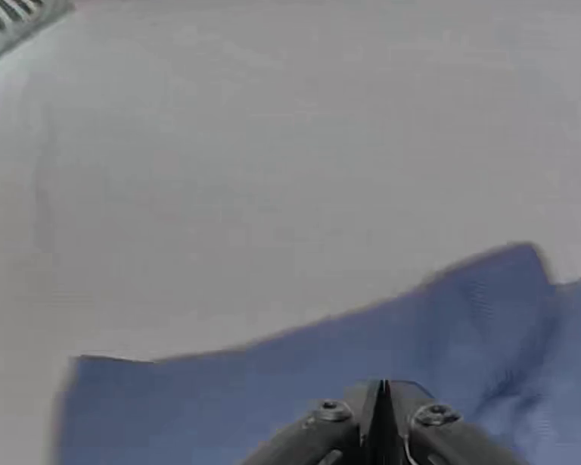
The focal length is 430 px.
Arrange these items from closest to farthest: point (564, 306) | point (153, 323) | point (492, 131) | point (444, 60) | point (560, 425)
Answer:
point (560, 425), point (564, 306), point (153, 323), point (492, 131), point (444, 60)

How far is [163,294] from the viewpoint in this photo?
212 mm

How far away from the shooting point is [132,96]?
403mm

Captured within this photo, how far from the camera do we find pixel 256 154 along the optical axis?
28.6cm

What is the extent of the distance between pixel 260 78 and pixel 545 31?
328 mm

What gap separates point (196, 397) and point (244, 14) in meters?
0.539

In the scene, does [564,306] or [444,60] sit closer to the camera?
[564,306]

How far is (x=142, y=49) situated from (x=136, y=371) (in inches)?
18.34

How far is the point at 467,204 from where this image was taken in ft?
0.718

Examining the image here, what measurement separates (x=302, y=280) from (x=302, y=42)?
322 millimetres

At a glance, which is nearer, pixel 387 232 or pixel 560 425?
pixel 560 425

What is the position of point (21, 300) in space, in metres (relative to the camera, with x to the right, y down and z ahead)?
(-0.161, 0.041, 0.227)

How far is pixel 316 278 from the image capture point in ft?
0.663

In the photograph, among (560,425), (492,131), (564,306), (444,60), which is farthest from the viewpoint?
(444,60)

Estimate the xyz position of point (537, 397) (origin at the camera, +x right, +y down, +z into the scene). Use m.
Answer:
(0.087, 0.063, 0.133)

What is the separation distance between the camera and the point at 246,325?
7.48 inches

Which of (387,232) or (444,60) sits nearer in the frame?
(387,232)

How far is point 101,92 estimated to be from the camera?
43.1 centimetres

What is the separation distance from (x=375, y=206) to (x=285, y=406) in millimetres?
120

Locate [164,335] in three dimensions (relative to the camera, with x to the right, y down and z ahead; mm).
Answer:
(-59, 47, 194)

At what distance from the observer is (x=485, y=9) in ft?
1.510

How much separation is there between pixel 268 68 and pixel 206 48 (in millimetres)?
126

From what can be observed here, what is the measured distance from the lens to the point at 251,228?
236 millimetres
